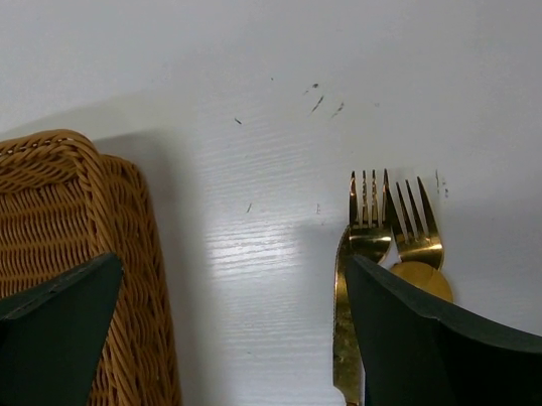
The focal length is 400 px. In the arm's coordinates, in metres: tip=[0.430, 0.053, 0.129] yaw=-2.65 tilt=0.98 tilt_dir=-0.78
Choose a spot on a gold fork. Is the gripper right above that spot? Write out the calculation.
Gold fork: at (366, 238)
Spot straight below the gripper: (309, 250)
Error right in the picture ≈ 0.036 m
Error up in the picture ≈ 0.007 m
Picture right, in the arm's axes = (cos(yaw), sin(yaw)) = (cos(-2.65), sin(-2.65)) = (-0.882, -0.472)
Picture up, in the arm's axes = (-sin(yaw), cos(yaw)) = (0.472, -0.882)
Move = error right × picture right + error up × picture up = 0.036 × (-0.882, -0.472) + 0.007 × (0.472, -0.882) = (-0.028, -0.023) m
Goal = tip + move = (0.430, 0.053) + (-0.028, -0.023) = (0.402, 0.030) m
Distance to move = √((-0.028)² + (-0.023)²) = 0.036 m
Lined up (within 0.02 m)? 0.036 ≥ 0.02, so no
